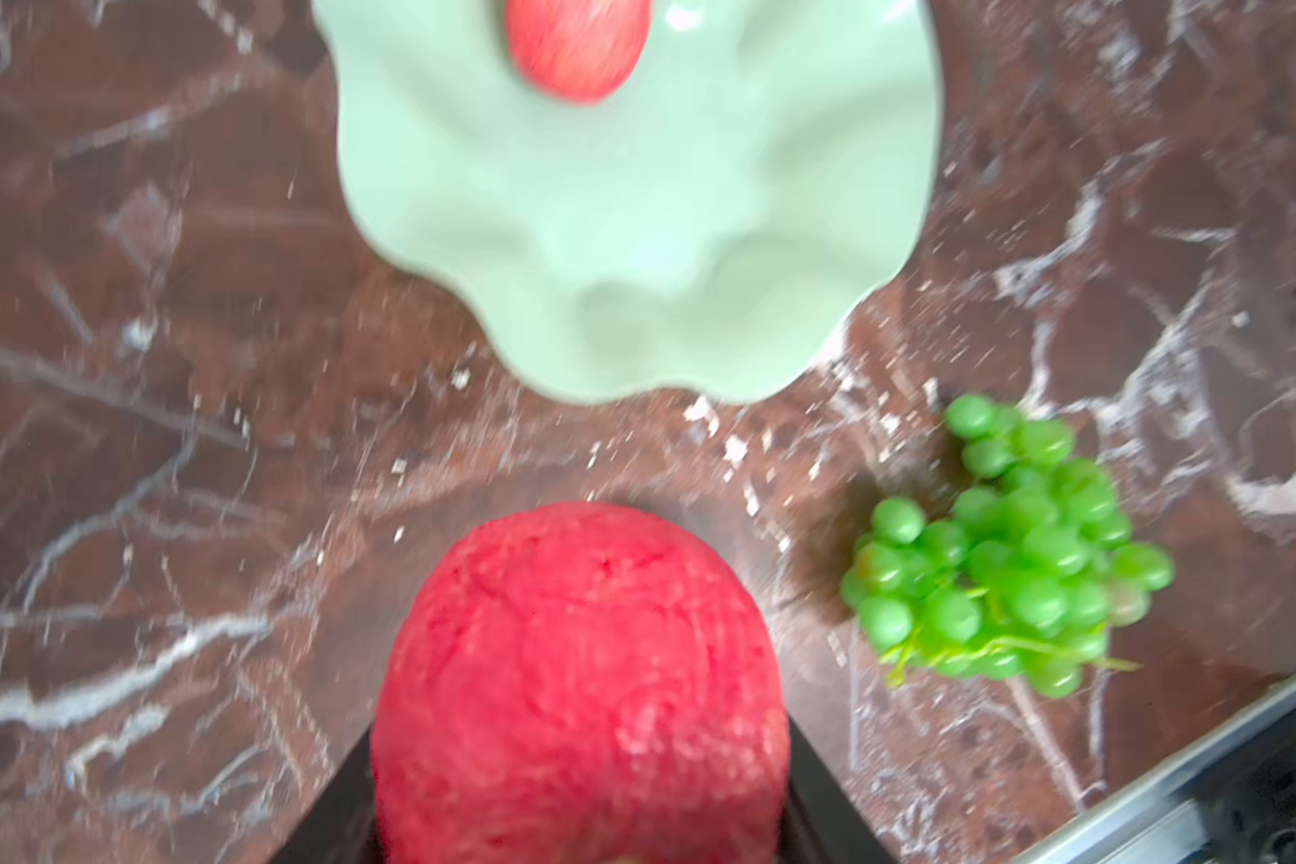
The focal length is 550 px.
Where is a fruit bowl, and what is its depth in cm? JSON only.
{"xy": [661, 234], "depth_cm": 25.1}
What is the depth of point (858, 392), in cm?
26.8
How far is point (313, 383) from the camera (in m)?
0.22
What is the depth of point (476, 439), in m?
0.23
